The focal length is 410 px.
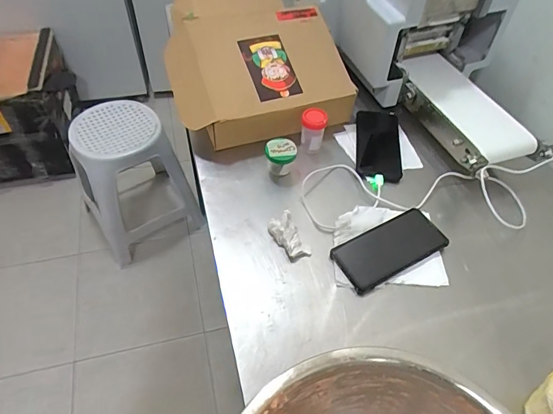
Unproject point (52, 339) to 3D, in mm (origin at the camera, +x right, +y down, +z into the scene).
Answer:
(-707, 419, 1291)

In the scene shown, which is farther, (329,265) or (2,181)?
(2,181)

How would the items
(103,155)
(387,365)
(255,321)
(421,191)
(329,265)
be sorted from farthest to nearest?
(103,155) > (421,191) > (329,265) > (255,321) > (387,365)

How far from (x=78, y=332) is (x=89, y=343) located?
62mm

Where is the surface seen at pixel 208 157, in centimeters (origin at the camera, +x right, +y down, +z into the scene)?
(-11.7, -8.5, 70.0)

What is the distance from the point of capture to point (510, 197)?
673mm

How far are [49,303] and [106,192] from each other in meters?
0.45

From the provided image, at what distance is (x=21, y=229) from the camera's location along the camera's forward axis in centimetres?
152.7

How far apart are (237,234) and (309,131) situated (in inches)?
8.29

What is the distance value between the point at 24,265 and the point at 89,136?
55.6 centimetres

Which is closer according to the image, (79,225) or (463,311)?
(463,311)

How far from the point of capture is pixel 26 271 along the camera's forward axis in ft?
4.69

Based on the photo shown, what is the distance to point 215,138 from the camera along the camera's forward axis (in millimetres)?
676

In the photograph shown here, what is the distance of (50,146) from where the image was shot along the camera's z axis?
1513mm

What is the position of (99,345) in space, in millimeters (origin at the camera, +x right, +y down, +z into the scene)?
(-555, 435, 1284)

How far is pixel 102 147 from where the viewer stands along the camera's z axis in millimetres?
1264

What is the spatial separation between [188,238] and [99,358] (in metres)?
0.47

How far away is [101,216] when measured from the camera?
4.370 feet

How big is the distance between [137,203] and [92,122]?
44.2 centimetres

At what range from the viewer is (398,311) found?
1.813 ft

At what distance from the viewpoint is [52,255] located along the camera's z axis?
1475 mm

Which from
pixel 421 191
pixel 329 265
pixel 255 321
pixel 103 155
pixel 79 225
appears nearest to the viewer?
pixel 255 321

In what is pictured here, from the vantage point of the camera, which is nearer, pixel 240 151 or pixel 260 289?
pixel 260 289
